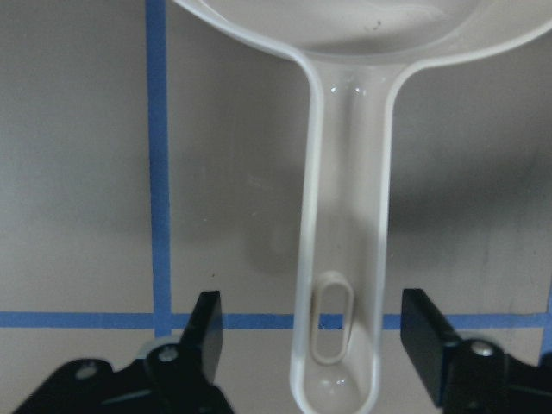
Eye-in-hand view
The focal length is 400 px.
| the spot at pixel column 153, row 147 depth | 8 inches. |
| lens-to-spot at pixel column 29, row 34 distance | 8 inches. |
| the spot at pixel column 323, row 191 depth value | 8 inches. |
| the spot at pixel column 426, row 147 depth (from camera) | 9 inches. |
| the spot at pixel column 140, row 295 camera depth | 9 inches. |
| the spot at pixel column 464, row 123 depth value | 9 inches. |
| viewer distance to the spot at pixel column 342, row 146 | 8 inches. |
